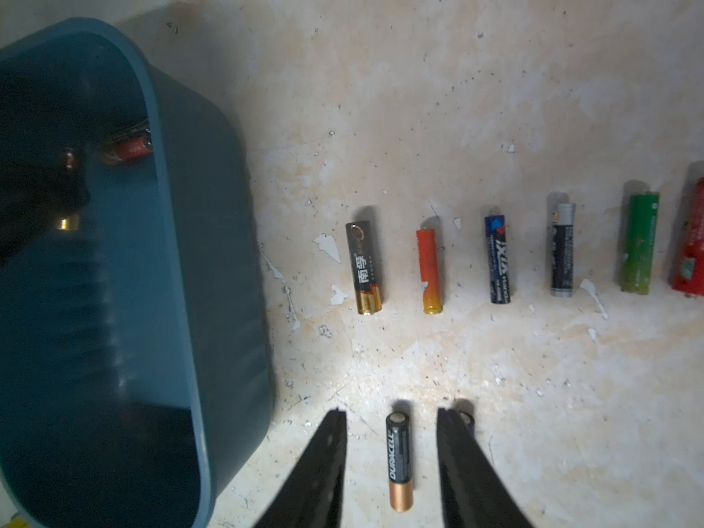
What depth would a depth sensor at the camera report for the spot at pixel x=329, y=117? Roughly is fine. 18 cm
Which has the larger distance to the camera, the spot at pixel x=128, y=320 or the spot at pixel x=486, y=166? The spot at pixel x=128, y=320
What's the depth to the spot at pixel x=665, y=147? Roughly is fine. 12 cm
Are the camera and the spot at pixel x=637, y=496 separated by more than 30 cm? Nope
